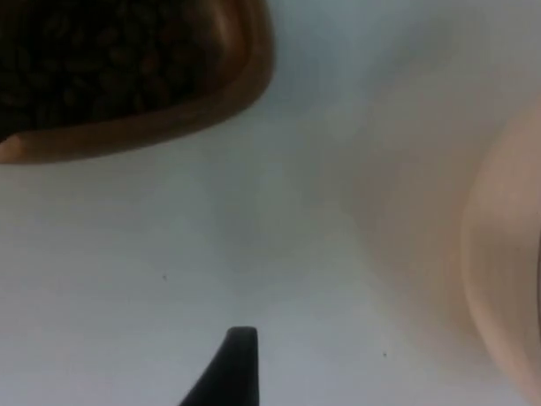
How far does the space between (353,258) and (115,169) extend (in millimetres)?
86

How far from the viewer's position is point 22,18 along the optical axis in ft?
0.495

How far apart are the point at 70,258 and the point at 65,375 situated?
35mm

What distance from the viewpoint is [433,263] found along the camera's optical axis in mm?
202

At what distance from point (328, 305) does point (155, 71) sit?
97 mm

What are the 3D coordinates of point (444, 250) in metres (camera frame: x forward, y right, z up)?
(0.203, 0.065, -0.018)

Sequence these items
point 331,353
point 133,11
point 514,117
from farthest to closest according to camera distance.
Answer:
point 514,117, point 331,353, point 133,11

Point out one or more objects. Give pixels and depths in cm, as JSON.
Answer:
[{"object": "cup", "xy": [118, 72], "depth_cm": 15.9}]

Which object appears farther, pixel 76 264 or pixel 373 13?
pixel 373 13

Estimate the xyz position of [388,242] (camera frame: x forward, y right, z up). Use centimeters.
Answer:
(19.6, 4.3, -1.4)

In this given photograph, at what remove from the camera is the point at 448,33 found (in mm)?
201

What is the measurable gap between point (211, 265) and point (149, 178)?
34mm

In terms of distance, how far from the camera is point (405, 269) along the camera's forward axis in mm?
198

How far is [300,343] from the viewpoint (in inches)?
7.35

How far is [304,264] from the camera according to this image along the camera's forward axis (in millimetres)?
186

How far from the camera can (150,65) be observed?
162 millimetres

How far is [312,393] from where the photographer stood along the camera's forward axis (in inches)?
7.42

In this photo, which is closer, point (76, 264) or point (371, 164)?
point (76, 264)
